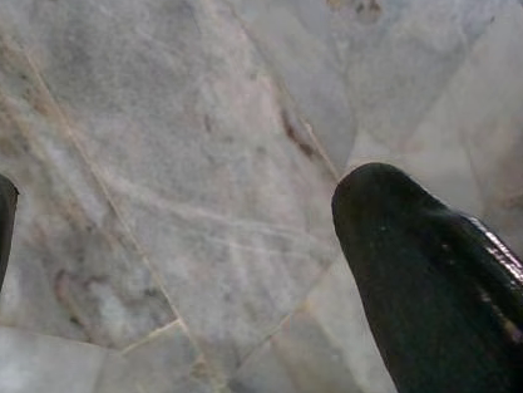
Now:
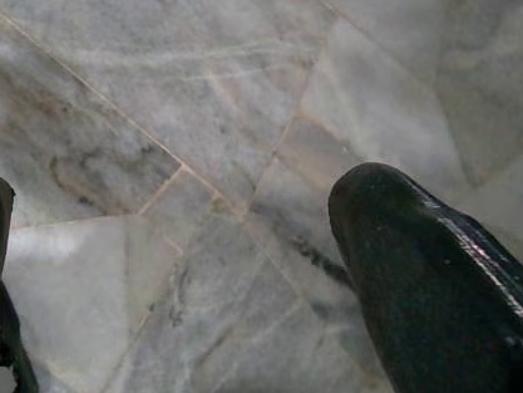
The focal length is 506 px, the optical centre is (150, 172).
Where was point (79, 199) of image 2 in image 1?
[71, 317]
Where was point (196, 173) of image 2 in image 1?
[188, 331]
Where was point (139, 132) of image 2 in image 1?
[149, 273]
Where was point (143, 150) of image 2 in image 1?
[147, 291]
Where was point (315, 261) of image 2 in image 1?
out of view
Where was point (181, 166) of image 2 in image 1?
[176, 319]
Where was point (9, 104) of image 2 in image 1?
[40, 205]
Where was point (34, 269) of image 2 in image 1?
[3, 371]
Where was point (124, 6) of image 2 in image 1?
[176, 153]
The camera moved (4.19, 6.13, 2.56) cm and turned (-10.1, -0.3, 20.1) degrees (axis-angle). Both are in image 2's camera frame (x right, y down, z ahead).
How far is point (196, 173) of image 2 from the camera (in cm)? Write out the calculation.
Match in image 1: (188, 331)
Lens distortion: small
With the camera's turn undone = (188, 331) rotated by (10.1, 0.3, -20.1) degrees = (225, 217)
Disparity in y = 217 - 173 = 44 px
Pixels from centre = 217 - 172 = 45 px
Depth = (focal length * move down - pixels from centre * move ahead) / disparity = (506 * 6.13 - 45 * 2.56) / 44 = (3101.78 - 115.2) / 44 = 2986.58 / 44 = 67.9 cm
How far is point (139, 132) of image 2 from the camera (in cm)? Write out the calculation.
Match in image 1: (149, 273)
Lens distortion: small
With the camera's turn undone = (149, 273) rotated by (10.1, 0.3, -20.1) degrees = (170, 178)
Disparity in y = 178 - 132 = 46 px
Pixels from centre = 178 - 172 = 6 px
Depth = (focal length * move down - pixels from centre * move ahead) / disparity = (506 * 6.13 - 6 * 2.56) / 46 = (3101.78 - 15.36) / 46 = 3086.42 / 46 = 67.1 cm
